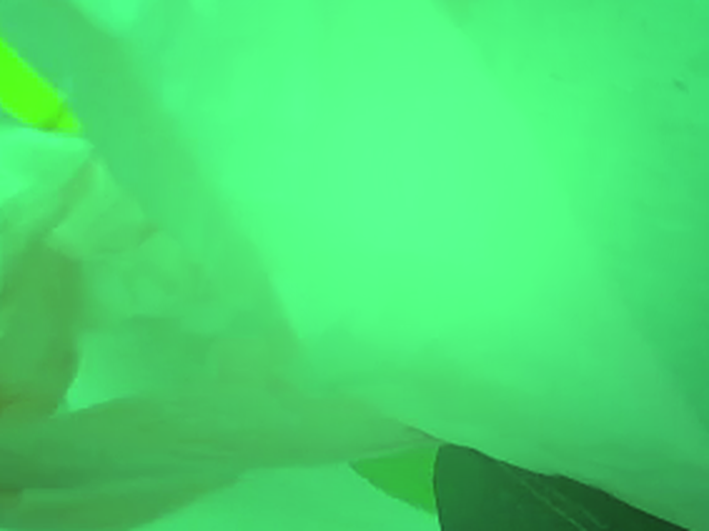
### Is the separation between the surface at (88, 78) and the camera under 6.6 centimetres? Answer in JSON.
{"answer": false}

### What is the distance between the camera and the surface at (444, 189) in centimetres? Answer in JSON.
{"answer_cm": 12.3}

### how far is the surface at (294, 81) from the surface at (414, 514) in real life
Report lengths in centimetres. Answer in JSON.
{"answer_cm": 10.7}

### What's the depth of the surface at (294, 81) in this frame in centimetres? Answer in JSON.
{"answer_cm": 12.3}

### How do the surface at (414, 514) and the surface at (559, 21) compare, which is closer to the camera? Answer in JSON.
{"answer": "surface at (559, 21)"}

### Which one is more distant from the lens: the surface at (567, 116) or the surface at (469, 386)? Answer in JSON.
{"answer": "surface at (567, 116)"}

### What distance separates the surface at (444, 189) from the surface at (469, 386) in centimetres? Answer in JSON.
{"answer_cm": 2.5}

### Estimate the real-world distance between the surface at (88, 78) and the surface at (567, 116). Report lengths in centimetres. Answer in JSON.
{"answer_cm": 7.7}

